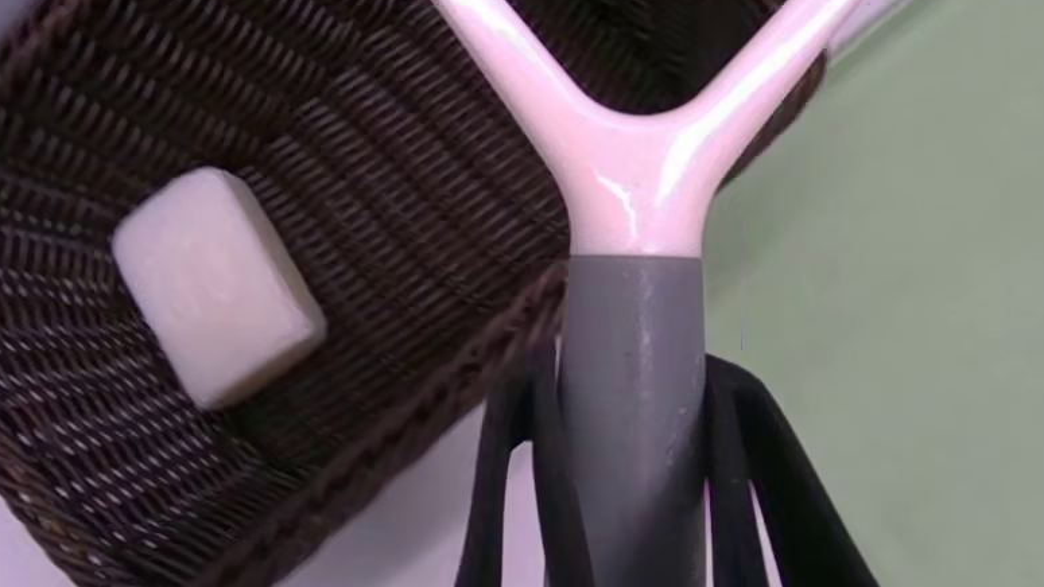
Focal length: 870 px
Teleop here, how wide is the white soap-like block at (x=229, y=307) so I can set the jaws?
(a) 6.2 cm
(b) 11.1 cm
(a) 6.2 cm
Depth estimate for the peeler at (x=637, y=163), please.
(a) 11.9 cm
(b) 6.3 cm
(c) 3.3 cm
(a) 11.9 cm
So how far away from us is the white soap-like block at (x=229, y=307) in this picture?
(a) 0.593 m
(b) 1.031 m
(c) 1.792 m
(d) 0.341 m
(d) 0.341 m
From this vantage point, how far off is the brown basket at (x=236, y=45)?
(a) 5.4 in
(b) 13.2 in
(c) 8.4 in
(b) 13.2 in
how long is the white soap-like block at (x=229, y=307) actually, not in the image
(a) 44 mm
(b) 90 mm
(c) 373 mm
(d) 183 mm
(b) 90 mm
